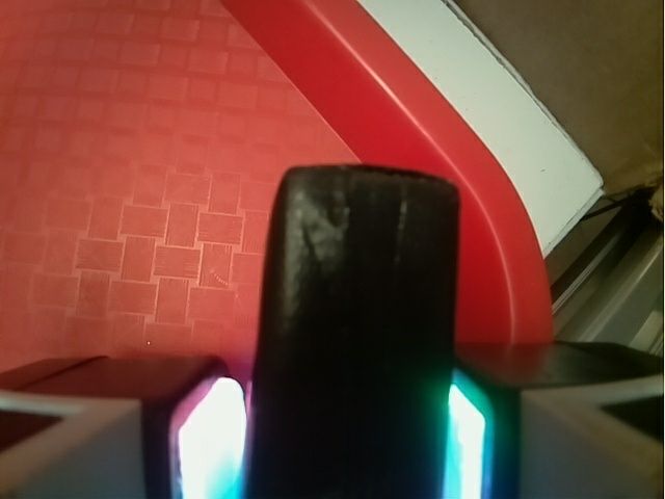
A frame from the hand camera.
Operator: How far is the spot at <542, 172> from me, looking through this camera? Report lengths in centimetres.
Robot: Close to 10.5 cm.
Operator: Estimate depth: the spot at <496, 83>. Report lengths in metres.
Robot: I'd estimate 0.108 m.
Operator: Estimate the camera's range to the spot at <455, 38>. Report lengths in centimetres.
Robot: The spot at <455, 38> sits about 10.8 cm away.
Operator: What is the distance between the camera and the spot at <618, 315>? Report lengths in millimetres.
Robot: Estimated at 88 mm.
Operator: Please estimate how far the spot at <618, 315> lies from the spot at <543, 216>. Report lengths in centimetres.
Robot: Approximately 3.5 cm.
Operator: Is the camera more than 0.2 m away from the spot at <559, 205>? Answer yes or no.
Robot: No.
